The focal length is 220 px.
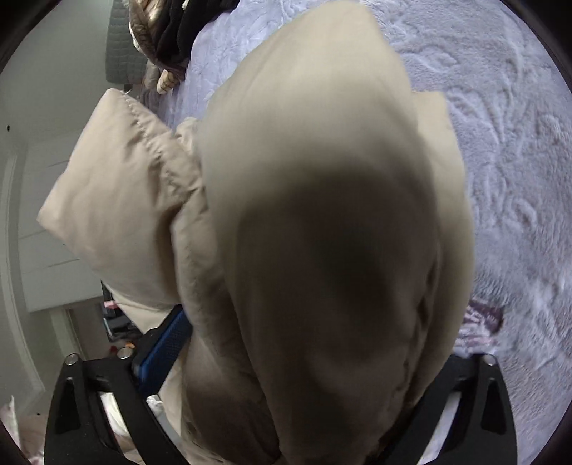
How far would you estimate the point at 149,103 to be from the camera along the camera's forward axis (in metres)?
1.141

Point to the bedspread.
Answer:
(501, 142)

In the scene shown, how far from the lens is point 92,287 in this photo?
1.930 meters

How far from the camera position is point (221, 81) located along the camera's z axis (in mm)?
204
